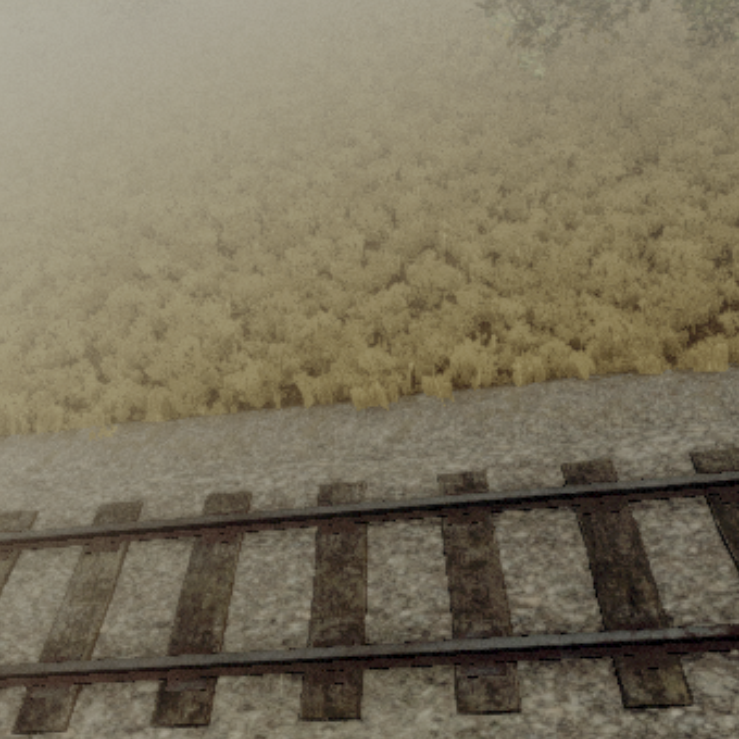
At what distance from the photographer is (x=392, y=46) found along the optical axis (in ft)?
69.7

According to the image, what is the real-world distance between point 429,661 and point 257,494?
284cm

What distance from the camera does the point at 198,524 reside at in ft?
27.0

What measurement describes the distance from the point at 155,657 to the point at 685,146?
12.7m

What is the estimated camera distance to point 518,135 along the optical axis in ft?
50.1

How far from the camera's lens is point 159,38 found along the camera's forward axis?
27.3 m

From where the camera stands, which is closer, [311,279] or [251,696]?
[251,696]

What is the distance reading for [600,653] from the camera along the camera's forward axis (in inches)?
263

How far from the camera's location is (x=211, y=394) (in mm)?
11141

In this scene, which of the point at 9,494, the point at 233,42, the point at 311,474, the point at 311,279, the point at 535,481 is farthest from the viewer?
the point at 233,42

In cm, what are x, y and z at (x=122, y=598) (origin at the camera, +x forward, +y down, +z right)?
(796, 240, -268)

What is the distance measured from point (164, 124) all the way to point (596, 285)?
13670 mm

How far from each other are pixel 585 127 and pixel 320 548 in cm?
1111

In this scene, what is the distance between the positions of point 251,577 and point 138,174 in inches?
472

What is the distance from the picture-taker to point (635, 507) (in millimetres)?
7716

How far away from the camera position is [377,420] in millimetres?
9425

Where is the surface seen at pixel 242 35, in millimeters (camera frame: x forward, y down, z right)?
(25245, -13025, -4969)

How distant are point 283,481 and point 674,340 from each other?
18.7ft

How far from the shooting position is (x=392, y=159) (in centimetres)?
1531

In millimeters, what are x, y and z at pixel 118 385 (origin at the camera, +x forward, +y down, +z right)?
(11249, 198, -4040)

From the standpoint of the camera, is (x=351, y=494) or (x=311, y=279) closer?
(x=351, y=494)

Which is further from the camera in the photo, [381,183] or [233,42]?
[233,42]

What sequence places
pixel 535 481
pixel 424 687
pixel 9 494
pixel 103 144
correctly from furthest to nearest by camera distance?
pixel 103 144
pixel 9 494
pixel 535 481
pixel 424 687
